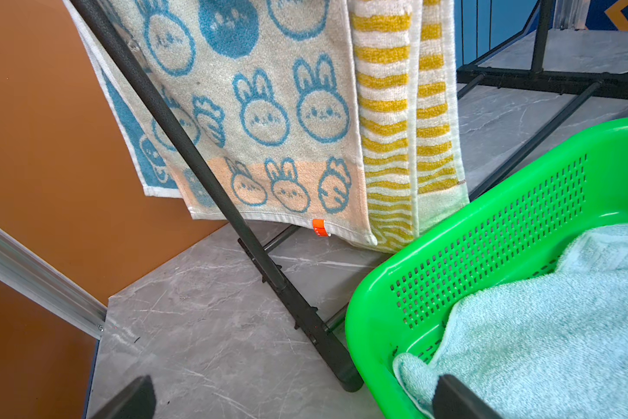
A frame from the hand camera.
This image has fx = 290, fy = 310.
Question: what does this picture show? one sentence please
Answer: towels hang on a black rack next to a bright green plastic basket with a light blue cloth in it.

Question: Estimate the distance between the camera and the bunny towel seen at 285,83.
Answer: 25.1 centimeters

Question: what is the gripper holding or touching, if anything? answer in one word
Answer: nothing

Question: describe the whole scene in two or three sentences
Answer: a black metal rack stands on a grey marble-look floor, with a bunny-patterned towel and a yellow and white striped one hanging from it. on the right there's a bright green basket with holes in its side and a pale blue cloth inside. an orange-brown panel is on the left, and the dark, blurry tips of the gripper show at the bottom.

